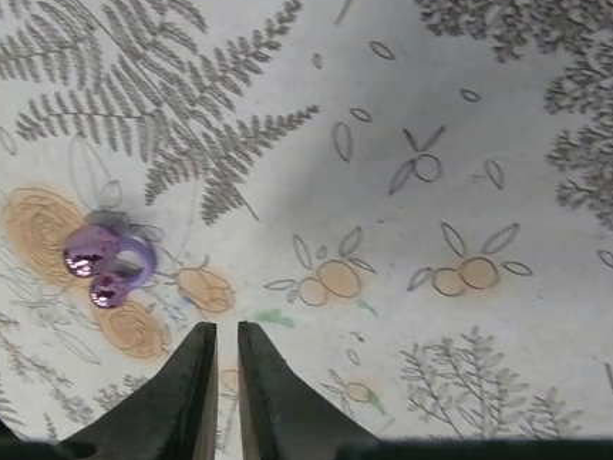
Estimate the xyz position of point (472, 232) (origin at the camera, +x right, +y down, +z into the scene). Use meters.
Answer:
(0.040, 0.001, 0.156)

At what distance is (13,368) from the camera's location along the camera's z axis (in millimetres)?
245

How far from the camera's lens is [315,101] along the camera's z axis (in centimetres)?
15.0

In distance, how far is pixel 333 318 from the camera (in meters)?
0.182

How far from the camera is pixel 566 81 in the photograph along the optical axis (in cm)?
13.3

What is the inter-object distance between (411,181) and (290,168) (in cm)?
3.1

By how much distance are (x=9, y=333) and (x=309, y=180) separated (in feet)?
0.496

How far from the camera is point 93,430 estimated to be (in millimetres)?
79

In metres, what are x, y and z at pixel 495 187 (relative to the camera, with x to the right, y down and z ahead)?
(0.043, -0.010, 0.149)

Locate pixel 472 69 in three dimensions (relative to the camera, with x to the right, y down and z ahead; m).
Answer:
(0.035, -0.034, 0.137)

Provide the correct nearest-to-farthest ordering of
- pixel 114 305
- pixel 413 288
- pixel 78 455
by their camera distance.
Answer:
pixel 78 455 < pixel 413 288 < pixel 114 305

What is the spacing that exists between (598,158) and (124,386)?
17.7 centimetres

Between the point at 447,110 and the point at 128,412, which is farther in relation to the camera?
the point at 447,110

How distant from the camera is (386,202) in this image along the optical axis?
0.520 feet

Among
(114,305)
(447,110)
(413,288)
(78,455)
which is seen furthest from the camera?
(114,305)

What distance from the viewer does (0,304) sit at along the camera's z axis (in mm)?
225

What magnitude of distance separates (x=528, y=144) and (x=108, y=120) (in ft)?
0.352

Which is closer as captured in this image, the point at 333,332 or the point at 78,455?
the point at 78,455

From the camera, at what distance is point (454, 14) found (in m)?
0.132

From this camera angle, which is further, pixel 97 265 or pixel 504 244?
pixel 97 265

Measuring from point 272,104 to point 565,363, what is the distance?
10.2cm

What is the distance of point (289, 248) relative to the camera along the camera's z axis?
17.4cm

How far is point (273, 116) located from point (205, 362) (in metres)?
0.065
